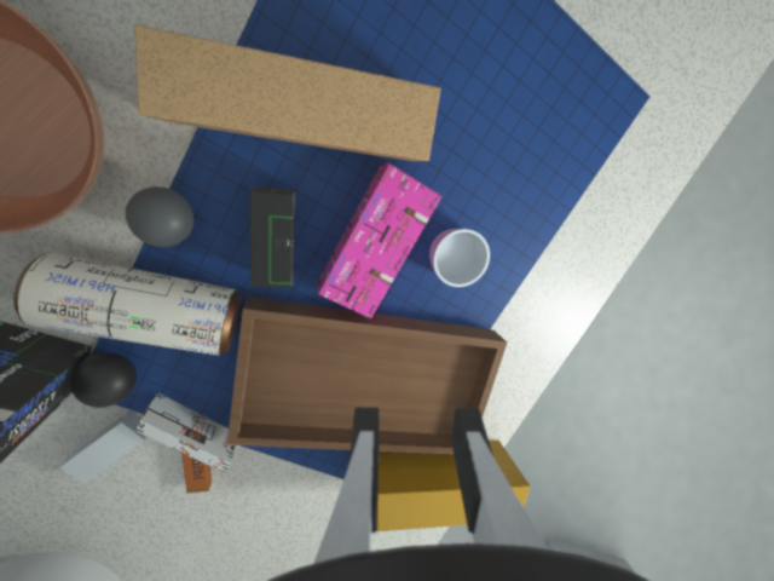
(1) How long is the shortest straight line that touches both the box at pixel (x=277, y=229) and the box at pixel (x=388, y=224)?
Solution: approximately 2.2cm
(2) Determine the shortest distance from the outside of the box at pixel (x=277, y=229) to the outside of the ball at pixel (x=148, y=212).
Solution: approximately 4.2cm
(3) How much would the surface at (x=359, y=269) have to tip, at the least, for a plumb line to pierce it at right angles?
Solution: approximately 0°
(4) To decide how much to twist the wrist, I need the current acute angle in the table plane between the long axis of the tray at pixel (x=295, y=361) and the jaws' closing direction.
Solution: approximately 12°
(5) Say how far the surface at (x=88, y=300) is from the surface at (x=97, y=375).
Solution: approximately 6.7cm
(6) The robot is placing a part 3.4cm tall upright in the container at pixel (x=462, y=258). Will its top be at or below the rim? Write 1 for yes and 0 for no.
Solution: 0
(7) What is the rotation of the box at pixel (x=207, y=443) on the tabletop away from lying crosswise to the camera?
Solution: approximately 41°
